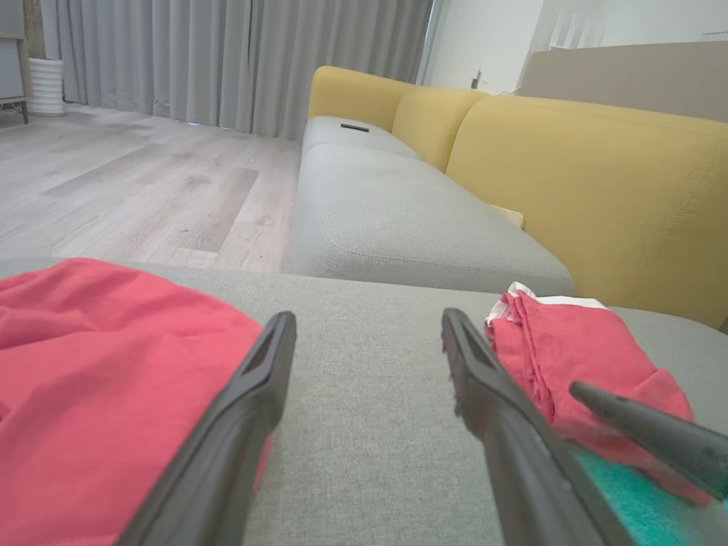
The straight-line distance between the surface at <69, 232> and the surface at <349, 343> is 127.4cm.
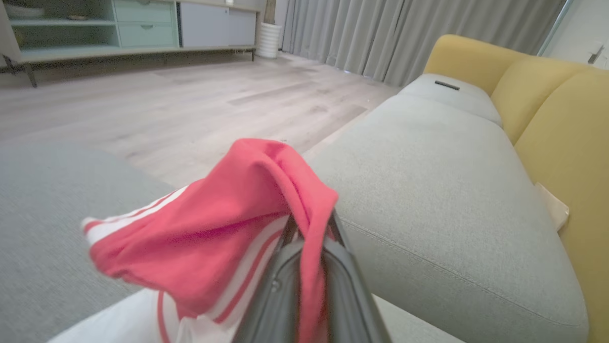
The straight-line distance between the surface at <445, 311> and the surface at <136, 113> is 157.5cm.
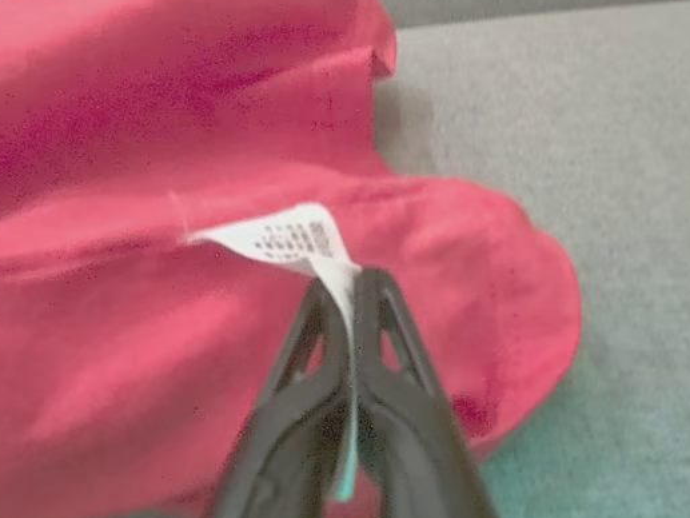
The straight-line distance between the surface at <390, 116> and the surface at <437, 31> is 6.8cm.
